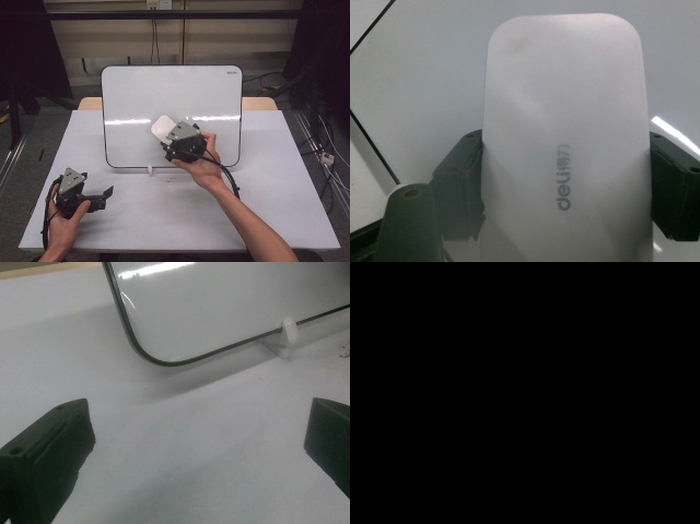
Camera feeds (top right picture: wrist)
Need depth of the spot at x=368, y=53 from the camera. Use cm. Around 28 cm.
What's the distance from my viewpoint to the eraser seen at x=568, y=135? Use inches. That's 3 in.
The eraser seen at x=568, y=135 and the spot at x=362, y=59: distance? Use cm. About 28 cm, straight-line.
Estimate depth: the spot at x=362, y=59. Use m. The camera is 0.27 m from the spot at x=362, y=59.
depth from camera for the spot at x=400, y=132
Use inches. It's about 9 in away.
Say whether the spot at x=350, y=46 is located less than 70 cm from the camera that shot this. yes
